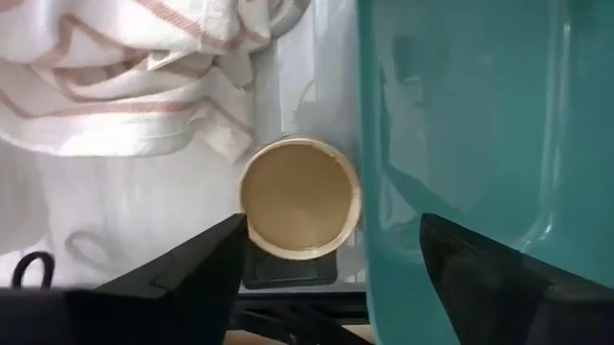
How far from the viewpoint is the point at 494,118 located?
0.237 metres

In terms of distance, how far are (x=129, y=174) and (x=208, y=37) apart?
0.149 metres

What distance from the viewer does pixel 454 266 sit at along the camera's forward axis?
85 mm

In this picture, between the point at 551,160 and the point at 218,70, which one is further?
the point at 551,160

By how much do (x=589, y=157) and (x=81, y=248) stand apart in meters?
0.409

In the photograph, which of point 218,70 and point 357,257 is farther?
point 357,257

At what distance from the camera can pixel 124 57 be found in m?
0.166

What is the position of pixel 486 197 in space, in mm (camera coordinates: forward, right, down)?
(247, 142, 18)

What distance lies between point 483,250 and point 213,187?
213 mm

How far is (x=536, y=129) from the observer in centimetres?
23.8

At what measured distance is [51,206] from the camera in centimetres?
25.6

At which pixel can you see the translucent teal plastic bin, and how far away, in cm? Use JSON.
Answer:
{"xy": [481, 144], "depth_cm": 24.0}

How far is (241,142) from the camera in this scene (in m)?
0.237

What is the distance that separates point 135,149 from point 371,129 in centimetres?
16.3

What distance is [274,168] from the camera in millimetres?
144

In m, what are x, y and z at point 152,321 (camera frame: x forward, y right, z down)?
(0.051, -0.026, 0.024)

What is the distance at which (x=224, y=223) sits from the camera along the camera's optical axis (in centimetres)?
9.5

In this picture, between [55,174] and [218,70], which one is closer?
[218,70]
